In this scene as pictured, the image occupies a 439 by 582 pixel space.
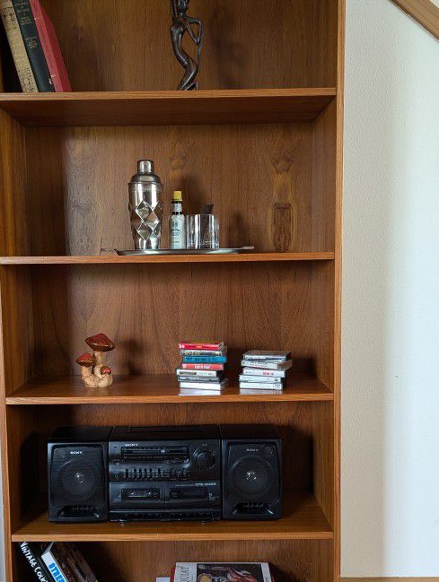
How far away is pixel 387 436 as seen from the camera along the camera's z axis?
7.35ft

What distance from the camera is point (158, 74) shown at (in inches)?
84.2

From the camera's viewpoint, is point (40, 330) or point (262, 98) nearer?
point (262, 98)

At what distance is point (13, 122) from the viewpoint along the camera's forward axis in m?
2.02

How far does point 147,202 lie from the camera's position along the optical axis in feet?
6.45

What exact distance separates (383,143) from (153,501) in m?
1.33

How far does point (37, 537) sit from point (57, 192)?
41.6 inches

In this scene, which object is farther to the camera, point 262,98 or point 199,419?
point 199,419

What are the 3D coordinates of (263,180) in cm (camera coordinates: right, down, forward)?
(14, -35, 216)

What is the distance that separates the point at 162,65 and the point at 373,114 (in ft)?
2.26

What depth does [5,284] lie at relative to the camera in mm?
1856

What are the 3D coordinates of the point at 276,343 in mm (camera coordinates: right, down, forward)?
(184, 174, 2187)

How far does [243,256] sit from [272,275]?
1.18 ft

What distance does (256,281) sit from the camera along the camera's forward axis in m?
2.17

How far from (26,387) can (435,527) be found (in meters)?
1.44

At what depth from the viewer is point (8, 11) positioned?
183cm

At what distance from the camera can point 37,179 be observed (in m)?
2.14

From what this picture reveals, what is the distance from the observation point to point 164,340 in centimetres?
218

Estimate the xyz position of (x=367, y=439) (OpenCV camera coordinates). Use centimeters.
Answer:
(50, 50, 224)

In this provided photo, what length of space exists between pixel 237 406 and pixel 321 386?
36cm

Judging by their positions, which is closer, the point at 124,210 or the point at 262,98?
the point at 262,98
